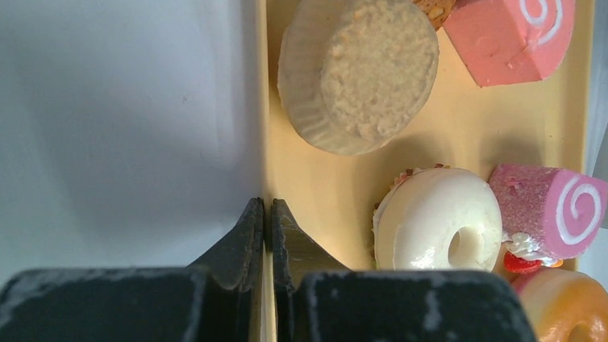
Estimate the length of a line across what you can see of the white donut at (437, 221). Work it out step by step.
True size ~ 5.5 cm
Edge pixels: (373, 218), (501, 220)
Size in pixels = sqrt((501 - 373)**2 + (220 - 218)**2) = 128 px
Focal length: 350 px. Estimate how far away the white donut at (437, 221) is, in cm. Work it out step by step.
Distance from the camera = focal length * true size / size in pixels = 350 * 5.5 / 128 = 15.0 cm
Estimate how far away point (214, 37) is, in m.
0.139
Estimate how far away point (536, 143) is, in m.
0.209
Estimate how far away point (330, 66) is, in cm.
11.5
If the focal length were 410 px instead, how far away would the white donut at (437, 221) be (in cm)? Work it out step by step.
Distance from the camera = focal length * true size / size in pixels = 410 * 5.5 / 128 = 17.6 cm
